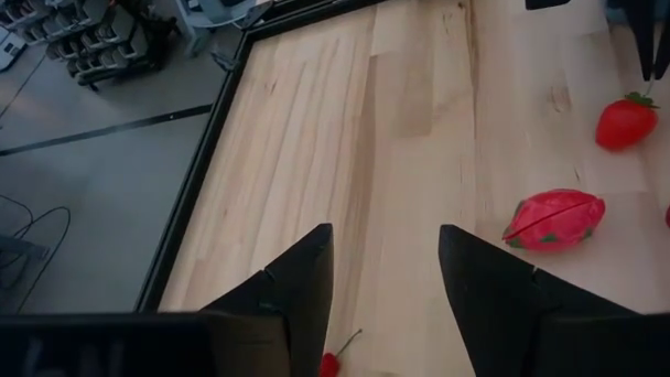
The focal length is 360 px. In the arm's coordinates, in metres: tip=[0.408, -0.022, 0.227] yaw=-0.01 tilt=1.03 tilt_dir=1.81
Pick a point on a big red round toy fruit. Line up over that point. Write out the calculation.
Big red round toy fruit: pixel (557, 218)
Spot straight below the gripper: (480, 365)
Offset right in the image ~ 0.079 m
Offset up in the image ~ 0.087 m
Image right, in the arm's axes = (cos(yaw), sin(yaw)) = (cos(-0.01), sin(-0.01)) = (1.000, -0.010)
Image up, in the arm's axes = (-sin(yaw), cos(yaw)) = (0.010, 1.000)
Move = offset right * image right + offset up * image up = 0.079 * (1.000, -0.010) + 0.087 * (0.010, 1.000) = (0.080, 0.086) m
New position = tip + move = (0.408, -0.022) + (0.080, 0.086) = (0.488, 0.064) m
Length of the move = sqrt(0.080**2 + 0.086**2) = 0.117 m
Lined up before the move (within 0.02 m)? 0.117 >= 0.02, so no
